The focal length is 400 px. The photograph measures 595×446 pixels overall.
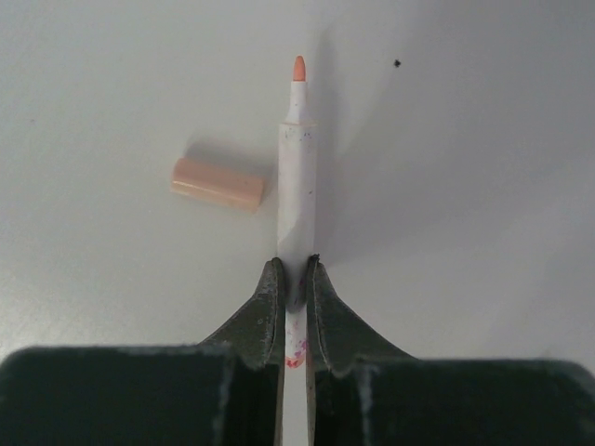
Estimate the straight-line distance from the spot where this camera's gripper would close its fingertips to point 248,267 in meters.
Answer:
0.02

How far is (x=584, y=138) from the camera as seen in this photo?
157mm

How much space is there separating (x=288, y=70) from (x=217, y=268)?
7.5 centimetres

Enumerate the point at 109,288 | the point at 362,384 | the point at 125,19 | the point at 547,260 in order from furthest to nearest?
the point at 547,260 → the point at 109,288 → the point at 125,19 → the point at 362,384

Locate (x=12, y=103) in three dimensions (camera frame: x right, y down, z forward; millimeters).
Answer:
(-91, -38, 127)

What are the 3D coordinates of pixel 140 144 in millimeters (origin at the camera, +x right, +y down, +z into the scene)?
(-53, -27, 136)

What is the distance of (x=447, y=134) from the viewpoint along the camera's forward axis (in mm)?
149

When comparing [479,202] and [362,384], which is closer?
[362,384]

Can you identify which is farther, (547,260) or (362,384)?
(547,260)

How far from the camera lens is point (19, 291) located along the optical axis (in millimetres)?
143

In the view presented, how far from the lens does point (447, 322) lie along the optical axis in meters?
0.17

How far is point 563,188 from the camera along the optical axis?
0.530 feet

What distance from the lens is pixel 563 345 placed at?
18.2cm

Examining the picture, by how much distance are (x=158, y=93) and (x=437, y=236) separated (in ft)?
0.38

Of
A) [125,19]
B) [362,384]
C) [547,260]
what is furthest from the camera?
[547,260]

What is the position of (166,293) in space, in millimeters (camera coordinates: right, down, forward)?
(-49, 26, 150)

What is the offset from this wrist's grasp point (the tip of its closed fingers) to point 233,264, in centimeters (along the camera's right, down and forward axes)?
(-2.4, -0.1, 0.1)

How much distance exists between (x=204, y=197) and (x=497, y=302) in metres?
0.13

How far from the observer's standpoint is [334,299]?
0.10 metres

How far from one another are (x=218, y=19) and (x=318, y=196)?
0.07 meters

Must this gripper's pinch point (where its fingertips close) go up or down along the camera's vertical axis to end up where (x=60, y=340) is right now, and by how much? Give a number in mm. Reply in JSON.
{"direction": "down", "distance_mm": 27}

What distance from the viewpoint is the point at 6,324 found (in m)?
0.14

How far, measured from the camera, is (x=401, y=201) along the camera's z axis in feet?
0.50

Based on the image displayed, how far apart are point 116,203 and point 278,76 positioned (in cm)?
7.1

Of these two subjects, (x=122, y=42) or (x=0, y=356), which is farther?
(x=0, y=356)

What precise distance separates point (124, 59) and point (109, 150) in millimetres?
30

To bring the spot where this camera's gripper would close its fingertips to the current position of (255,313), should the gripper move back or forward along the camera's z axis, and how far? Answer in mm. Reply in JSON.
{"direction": "back", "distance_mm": 55}
